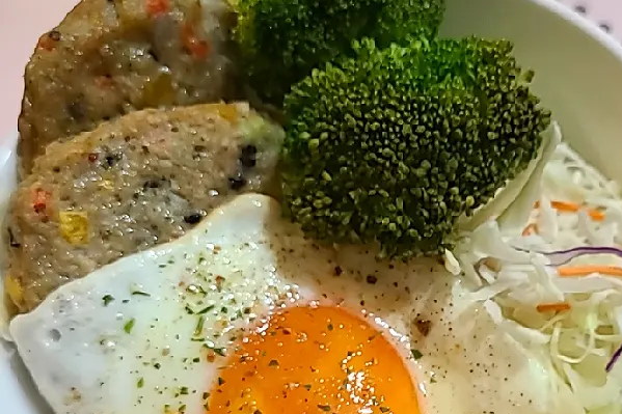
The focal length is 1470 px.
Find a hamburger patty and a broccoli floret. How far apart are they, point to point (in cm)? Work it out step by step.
Hamburger patty: pixel (132, 49), depth ≈ 25.6 cm
Broccoli floret: pixel (407, 142), depth ≈ 25.3 cm
Offset in the image plane ≈ 5.1 cm
Depth offset = 25.6 - 25.3 = 0.3 cm
Distance = √(offset in the image plane² + depth offset²) = √(5.1² + 0.3²) = 5.1 cm
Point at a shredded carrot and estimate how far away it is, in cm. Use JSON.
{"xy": [617, 274], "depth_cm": 27.2}
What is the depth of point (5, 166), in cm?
26.0
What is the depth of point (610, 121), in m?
0.278
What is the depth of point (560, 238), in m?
0.280
